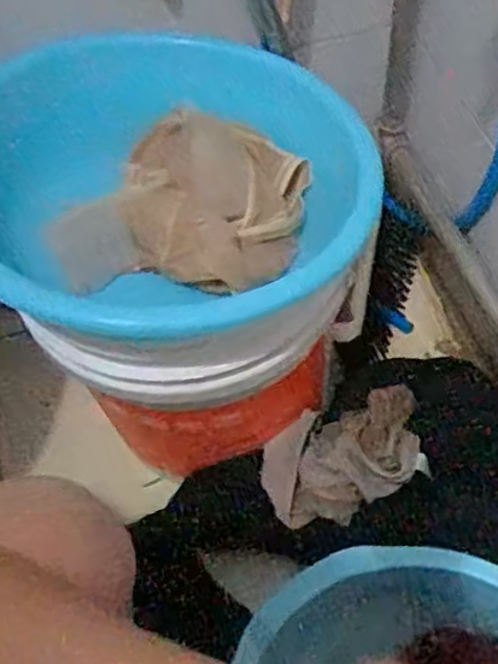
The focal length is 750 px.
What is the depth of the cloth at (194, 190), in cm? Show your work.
Edge pixels: (47, 225), (302, 225)
Actual span ≈ 22.3 cm
Span in the image = 302 − 47 = 255 px
Distance = focal length × actual span ÷ span in the image = 750 × 22.3 ÷ 255 = 65.6 cm
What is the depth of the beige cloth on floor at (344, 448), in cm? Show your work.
Edge pixels: (264, 489), (419, 437)
Actual span ≈ 17.7 cm
Span in the image = √((419 − 264)² + (489 − 437)²) = 163 px
Distance = focal length × actual span ÷ span in the image = 750 × 17.7 ÷ 163 = 81.4 cm
